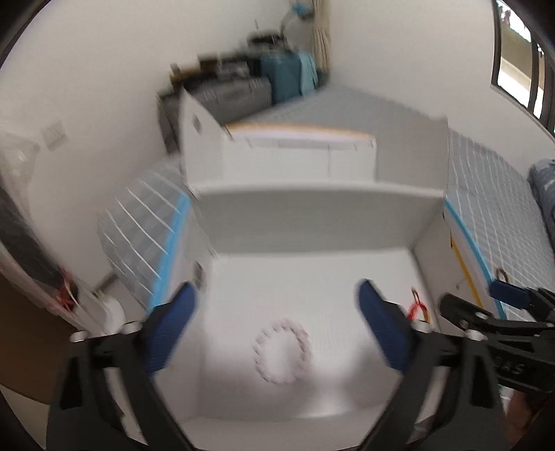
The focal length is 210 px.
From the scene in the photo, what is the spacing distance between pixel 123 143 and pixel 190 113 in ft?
2.18

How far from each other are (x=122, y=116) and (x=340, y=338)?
3.031 ft

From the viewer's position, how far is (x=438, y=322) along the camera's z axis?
0.22m

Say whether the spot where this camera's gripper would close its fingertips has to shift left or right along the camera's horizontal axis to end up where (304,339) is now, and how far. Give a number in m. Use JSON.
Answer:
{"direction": "right", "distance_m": 0.033}

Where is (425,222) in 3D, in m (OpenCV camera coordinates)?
(0.225, -0.008, 0.264)

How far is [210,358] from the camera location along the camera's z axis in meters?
0.21

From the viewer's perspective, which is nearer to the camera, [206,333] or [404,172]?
[206,333]

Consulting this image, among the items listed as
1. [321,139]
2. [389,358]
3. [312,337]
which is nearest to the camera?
[389,358]

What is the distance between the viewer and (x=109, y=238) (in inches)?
13.52

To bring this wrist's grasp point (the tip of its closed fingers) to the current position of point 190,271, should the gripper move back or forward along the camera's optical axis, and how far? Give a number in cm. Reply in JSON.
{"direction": "forward", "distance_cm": 8.2}

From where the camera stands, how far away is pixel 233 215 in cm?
24.5

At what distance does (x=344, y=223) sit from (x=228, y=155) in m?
0.28

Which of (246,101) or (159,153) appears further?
(159,153)

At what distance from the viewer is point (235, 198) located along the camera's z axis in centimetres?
22.7

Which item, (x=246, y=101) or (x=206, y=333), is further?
(x=246, y=101)

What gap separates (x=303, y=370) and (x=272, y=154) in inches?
15.25

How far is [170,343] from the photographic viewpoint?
7.8 cm

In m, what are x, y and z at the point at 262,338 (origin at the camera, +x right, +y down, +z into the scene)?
(-0.016, 0.128, 0.224)

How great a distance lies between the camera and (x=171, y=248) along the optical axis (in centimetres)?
16.8

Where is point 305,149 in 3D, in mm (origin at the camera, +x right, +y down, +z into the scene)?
(62, -165, 427)

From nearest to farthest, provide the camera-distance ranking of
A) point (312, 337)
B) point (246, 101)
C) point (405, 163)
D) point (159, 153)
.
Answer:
point (312, 337) < point (405, 163) < point (246, 101) < point (159, 153)

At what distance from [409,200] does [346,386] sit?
239 mm

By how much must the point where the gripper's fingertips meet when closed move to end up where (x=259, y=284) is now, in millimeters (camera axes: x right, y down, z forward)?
(-21, 40, 144)

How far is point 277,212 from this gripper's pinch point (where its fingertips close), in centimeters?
12.6

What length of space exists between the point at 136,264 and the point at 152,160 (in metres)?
0.67

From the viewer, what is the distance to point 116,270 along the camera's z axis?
1.110ft

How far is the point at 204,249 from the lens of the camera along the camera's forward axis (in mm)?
268
